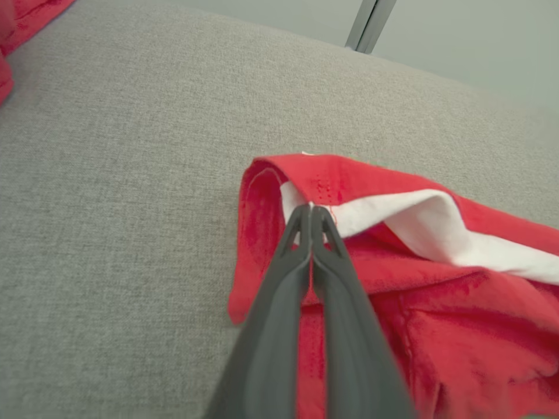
Prompt: What's the camera's distance to the point at x=317, y=32 (centimetres)? Answer in a sentence.
Response: In camera coordinates, the point at x=317, y=32 has a depth of 66.1 cm.

Prompt: Tell me if the point at x=42, y=71 is beyond 35 cm from the camera.
Response: no

Prompt: Any idea how far the point at x=523, y=174 is from the point at x=439, y=72 (centimetres)? Answer in a sentence.
Response: The vector from the point at x=523, y=174 to the point at x=439, y=72 has a length of 62.0 cm.

Prompt: Which is farther out, the point at x=207, y=177 or the point at x=439, y=72? Answer in a sentence.
Response: Between the point at x=207, y=177 and the point at x=439, y=72, the object deeper in the scene is the point at x=439, y=72.

